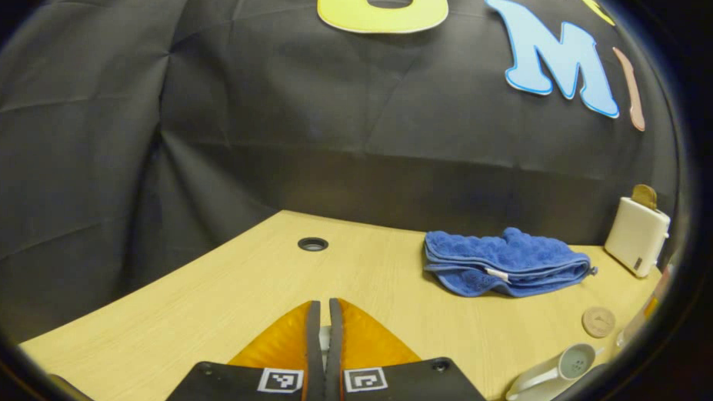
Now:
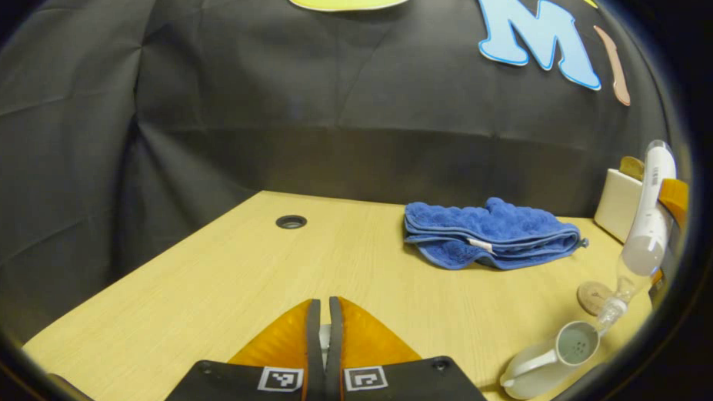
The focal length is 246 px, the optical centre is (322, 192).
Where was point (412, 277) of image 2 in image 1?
[430, 303]
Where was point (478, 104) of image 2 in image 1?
[502, 133]
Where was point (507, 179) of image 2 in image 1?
[523, 207]
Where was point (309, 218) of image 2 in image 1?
[331, 241]
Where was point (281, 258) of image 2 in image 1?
[303, 280]
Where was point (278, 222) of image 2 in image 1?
[299, 243]
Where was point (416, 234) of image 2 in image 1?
[436, 263]
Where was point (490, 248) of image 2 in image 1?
[506, 277]
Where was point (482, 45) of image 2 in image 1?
[509, 73]
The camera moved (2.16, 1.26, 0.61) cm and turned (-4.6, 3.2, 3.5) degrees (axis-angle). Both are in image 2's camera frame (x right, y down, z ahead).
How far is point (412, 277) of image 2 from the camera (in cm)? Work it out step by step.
In image 1: (430, 303)
Lens distortion: too large to triangulate
Depth: about 30.6 cm
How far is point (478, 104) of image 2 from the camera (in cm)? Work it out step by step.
In image 1: (502, 133)
Lens distortion: too large to triangulate
Depth: about 41.0 cm
